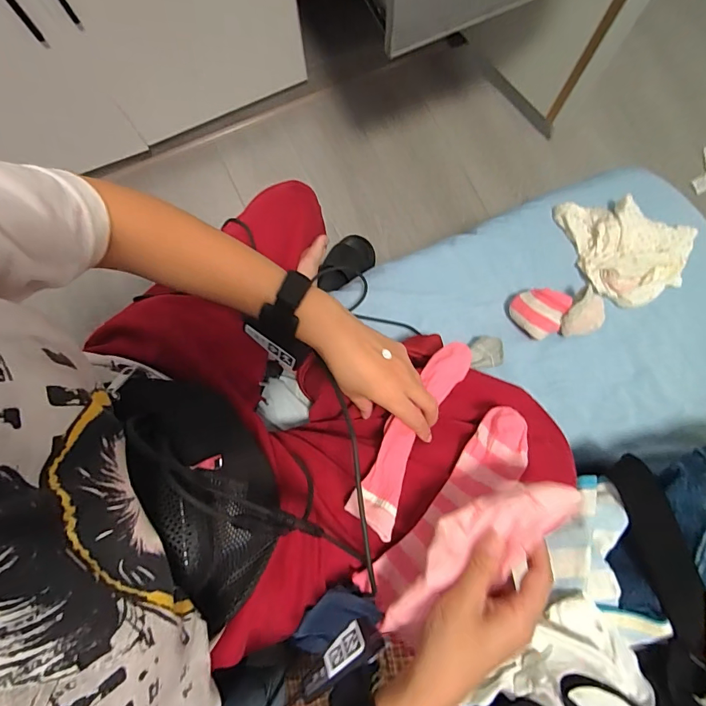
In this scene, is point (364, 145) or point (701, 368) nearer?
point (701, 368)

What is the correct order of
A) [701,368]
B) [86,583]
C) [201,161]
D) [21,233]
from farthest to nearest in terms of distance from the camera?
[201,161] > [701,368] > [21,233] > [86,583]

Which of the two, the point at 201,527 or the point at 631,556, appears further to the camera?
the point at 631,556

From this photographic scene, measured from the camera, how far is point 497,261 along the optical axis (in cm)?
62.6

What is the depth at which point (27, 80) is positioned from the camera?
2.799 ft

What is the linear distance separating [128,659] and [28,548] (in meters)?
0.076

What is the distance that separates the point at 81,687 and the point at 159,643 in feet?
0.143

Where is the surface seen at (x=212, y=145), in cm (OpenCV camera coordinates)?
(-38.6, -57.5, 117.2)

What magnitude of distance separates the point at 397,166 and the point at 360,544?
41.61 inches

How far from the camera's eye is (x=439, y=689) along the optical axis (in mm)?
282

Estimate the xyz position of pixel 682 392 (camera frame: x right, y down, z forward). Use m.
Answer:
(0.472, 0.058, 0.573)

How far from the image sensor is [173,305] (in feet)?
1.684

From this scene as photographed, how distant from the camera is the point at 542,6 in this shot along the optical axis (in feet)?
3.218

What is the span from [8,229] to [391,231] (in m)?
0.989

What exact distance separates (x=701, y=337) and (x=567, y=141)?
79.8cm

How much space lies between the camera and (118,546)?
0.812ft

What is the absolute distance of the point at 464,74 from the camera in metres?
1.184

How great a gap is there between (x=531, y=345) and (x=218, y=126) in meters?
1.039

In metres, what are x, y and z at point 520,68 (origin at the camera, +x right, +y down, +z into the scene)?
(0.448, -0.753, 1.096)

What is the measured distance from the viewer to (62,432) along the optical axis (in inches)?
9.70

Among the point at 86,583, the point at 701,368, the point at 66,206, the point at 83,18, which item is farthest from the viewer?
the point at 83,18

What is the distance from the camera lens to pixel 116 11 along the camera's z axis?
2.502ft
